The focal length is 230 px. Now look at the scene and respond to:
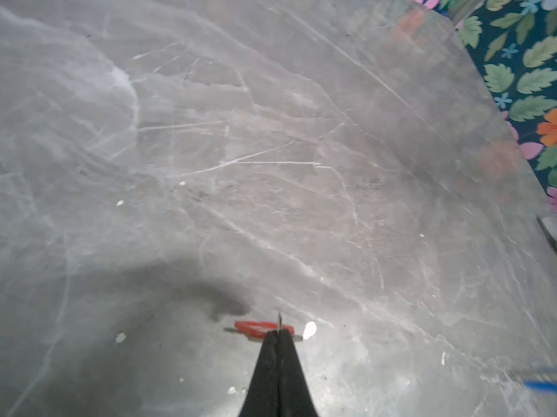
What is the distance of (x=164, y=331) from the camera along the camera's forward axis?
135 millimetres

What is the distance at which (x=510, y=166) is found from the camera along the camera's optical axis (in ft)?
1.453

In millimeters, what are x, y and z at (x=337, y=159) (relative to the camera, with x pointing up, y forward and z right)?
(48, 245, 61)

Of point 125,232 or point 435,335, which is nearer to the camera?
point 125,232

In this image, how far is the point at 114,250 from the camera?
0.138 metres

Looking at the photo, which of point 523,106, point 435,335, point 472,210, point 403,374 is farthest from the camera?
point 523,106

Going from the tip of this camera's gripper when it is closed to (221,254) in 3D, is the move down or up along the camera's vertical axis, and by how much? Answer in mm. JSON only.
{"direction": "up", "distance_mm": 22}

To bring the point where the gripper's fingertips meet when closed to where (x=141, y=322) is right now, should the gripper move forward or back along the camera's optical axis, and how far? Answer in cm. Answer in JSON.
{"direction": "forward", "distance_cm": 3.9}

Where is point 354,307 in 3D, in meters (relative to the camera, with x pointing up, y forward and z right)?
(-0.078, 0.194, 0.064)

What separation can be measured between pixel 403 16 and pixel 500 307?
509mm

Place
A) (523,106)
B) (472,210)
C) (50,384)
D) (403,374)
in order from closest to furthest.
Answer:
(50,384) < (403,374) < (472,210) < (523,106)

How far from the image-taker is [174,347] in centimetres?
13.5

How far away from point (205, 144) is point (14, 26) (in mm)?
138

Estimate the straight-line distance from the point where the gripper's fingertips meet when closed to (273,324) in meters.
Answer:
0.073

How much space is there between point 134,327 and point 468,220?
38.8cm

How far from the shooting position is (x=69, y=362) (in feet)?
0.378

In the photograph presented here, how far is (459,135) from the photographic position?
39.4cm

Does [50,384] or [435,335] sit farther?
[435,335]

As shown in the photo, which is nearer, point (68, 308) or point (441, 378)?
point (68, 308)

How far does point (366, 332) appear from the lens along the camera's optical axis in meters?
0.191

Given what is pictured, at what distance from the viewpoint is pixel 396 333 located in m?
0.203

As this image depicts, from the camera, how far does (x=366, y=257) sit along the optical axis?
0.715ft

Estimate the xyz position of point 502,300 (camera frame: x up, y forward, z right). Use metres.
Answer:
(-0.107, 0.288, 0.280)

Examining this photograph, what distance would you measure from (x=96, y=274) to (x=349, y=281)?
17.9 cm

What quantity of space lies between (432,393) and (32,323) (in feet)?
0.934

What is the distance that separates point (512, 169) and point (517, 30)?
0.341 m

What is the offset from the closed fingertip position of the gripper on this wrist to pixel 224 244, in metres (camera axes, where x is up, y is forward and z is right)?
(0.028, 0.073, -0.038)
